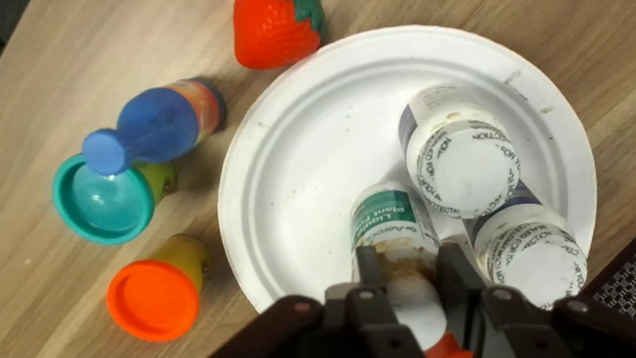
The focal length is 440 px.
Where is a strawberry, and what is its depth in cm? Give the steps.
Position in the image: (274, 32)
Endpoints: (233, 32), (324, 32)
Apparent size = 324 - 233 = 91 px
True size ≈ 4.4 cm
Depth = focal length * true size / apparent size = 440 * 4.4 / 91 = 21.3 cm
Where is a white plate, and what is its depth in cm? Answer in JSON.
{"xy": [300, 188], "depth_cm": 27.6}
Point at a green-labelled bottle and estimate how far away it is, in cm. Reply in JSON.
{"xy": [387, 208], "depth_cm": 20.2}
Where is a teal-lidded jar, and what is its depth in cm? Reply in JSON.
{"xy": [103, 203], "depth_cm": 23.5}
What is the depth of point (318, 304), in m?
0.122
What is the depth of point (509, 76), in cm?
22.5
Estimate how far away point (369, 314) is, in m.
0.117
